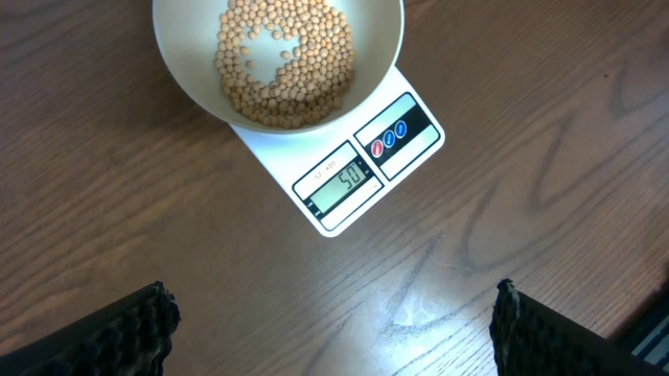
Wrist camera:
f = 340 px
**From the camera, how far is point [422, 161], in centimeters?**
The depth is 32.0cm.

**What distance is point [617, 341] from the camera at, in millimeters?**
Its depth is about 340mm.

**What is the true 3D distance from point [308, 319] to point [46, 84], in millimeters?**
324mm or so.

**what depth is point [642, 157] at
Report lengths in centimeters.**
35.5cm, roughly.

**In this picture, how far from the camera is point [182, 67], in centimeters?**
I'd say 23.2cm.

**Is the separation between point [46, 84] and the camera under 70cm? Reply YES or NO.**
YES

